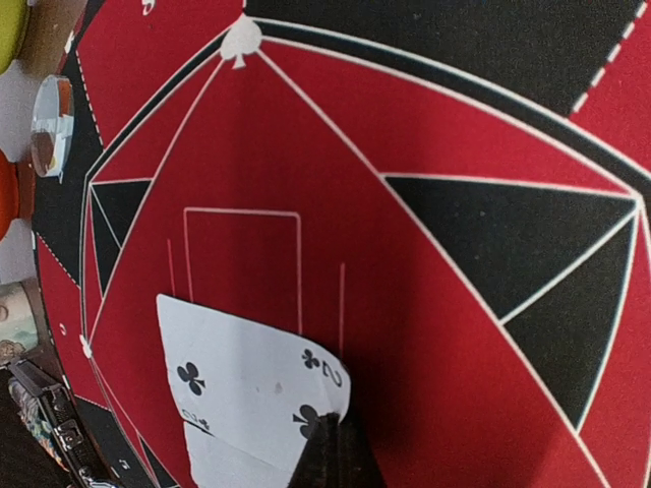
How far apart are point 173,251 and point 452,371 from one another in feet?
0.319

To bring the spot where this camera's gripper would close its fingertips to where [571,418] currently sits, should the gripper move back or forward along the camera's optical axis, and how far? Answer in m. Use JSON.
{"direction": "back", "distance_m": 0.029}

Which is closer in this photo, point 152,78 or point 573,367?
point 573,367

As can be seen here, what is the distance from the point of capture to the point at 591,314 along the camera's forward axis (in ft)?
0.197

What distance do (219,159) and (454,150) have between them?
0.216 feet

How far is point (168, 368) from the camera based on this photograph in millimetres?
130

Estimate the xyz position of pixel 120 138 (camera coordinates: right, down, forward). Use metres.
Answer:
(-0.089, -0.048, 0.117)

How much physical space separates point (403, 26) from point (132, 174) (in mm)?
110

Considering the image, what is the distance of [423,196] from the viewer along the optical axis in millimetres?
72

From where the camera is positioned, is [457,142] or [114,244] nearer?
[457,142]

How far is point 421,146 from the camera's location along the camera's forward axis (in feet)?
0.230

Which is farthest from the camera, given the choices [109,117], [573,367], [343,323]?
[109,117]

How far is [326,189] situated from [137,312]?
4.19 inches

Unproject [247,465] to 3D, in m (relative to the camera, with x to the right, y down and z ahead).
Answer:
(-0.036, 0.087, 0.120)

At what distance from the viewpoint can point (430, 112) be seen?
0.068 m

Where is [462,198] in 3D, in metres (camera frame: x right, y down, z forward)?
(0.027, -0.012, 0.069)

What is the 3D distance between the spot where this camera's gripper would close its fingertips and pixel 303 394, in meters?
0.015

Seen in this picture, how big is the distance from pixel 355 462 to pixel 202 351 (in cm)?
7.3

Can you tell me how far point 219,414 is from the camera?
0.392ft

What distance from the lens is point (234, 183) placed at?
0.308ft

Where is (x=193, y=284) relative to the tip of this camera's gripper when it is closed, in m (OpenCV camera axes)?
(-0.049, -0.042, 0.017)

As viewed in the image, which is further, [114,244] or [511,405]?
[114,244]

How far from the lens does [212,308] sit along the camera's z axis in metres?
0.108

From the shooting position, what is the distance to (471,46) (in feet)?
0.198

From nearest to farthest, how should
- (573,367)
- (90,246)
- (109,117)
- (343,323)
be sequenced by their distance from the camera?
(573,367)
(343,323)
(109,117)
(90,246)

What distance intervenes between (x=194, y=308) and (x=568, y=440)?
12.3 centimetres

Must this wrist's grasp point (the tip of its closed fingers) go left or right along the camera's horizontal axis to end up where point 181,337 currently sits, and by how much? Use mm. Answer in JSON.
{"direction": "left", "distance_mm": 60}
